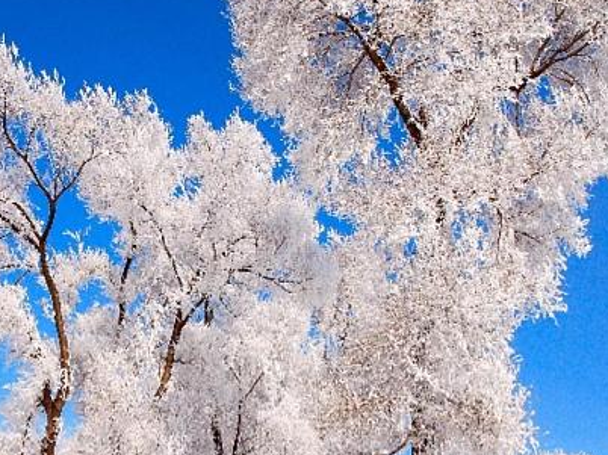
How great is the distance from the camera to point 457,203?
14.2 m

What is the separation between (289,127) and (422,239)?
4.37 m

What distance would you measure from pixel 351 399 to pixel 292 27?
697cm

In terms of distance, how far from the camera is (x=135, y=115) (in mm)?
21142

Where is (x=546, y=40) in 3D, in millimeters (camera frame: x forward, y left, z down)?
(16471, -4384, -3401)

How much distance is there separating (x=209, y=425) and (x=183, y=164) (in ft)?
26.7

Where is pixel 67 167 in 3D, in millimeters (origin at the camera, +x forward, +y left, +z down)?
(19377, 5490, -1419)

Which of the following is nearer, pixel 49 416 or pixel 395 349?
pixel 395 349

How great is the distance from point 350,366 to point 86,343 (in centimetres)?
1099

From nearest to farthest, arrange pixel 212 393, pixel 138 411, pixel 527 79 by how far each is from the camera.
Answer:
pixel 527 79, pixel 138 411, pixel 212 393

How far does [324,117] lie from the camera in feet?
54.6

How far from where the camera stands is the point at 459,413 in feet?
44.5

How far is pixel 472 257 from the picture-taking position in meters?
13.8

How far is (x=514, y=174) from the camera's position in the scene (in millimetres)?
14506

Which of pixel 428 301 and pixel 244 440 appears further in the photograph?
pixel 244 440

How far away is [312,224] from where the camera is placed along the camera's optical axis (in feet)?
72.5

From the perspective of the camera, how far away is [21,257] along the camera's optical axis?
19.3m

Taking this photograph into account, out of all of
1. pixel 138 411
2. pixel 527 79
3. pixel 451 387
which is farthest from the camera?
pixel 138 411

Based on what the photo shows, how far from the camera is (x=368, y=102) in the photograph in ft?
51.5

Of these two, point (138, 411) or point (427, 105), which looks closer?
point (427, 105)

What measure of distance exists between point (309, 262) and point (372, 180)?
6.94 meters

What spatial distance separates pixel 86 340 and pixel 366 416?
11.5 metres

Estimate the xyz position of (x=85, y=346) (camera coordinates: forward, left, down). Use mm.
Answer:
(22631, 5973, 3265)
